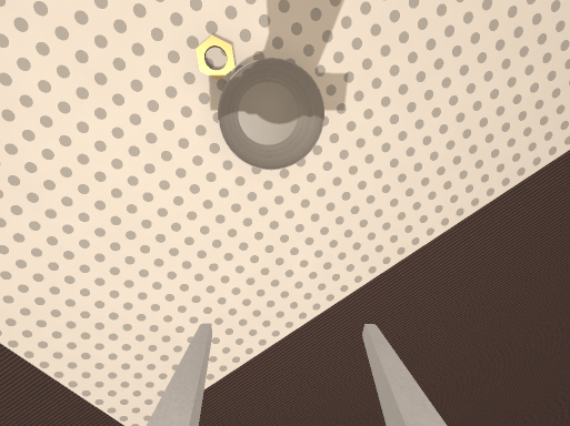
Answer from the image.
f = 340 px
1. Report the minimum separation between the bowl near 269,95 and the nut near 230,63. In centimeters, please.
1.1cm
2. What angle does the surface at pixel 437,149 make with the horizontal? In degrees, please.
0 deg
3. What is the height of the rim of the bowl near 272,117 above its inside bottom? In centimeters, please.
3.5cm
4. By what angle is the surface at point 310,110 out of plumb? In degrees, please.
37 deg
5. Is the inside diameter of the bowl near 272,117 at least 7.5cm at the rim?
yes
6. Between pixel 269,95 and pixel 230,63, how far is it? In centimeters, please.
5.8cm
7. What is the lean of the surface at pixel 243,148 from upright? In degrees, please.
36 deg
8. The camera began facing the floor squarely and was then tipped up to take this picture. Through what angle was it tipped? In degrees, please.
23 deg
